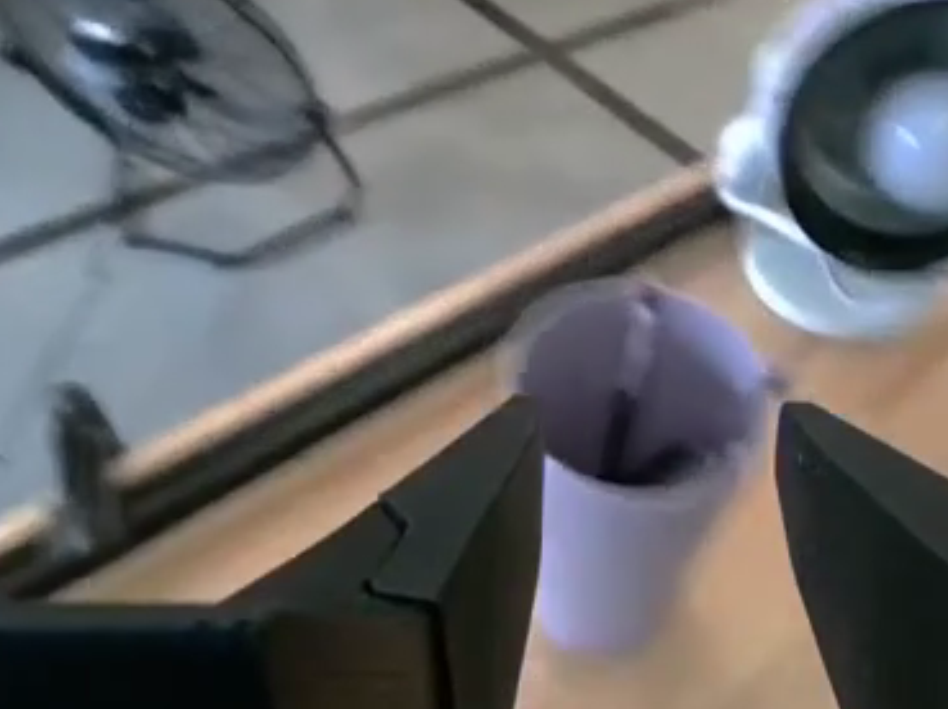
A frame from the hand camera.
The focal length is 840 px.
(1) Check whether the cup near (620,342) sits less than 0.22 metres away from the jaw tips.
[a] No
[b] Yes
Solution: b
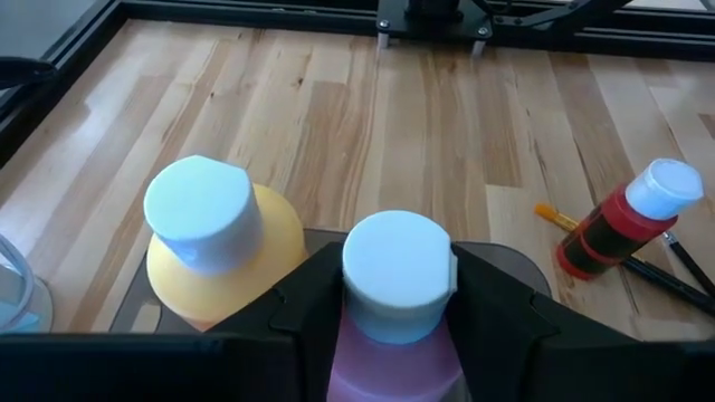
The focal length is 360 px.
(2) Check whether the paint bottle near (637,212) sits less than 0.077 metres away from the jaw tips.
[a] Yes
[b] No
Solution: b
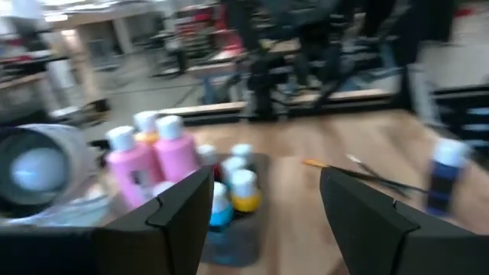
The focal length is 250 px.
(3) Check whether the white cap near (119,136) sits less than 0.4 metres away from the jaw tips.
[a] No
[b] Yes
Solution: b
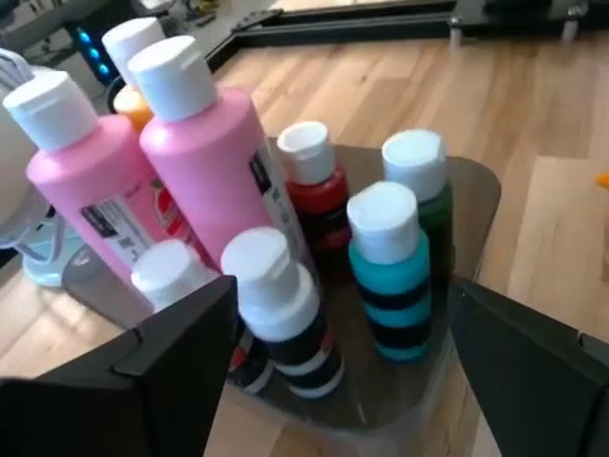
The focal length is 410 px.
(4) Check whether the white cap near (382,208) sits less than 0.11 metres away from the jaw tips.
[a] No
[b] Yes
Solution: b
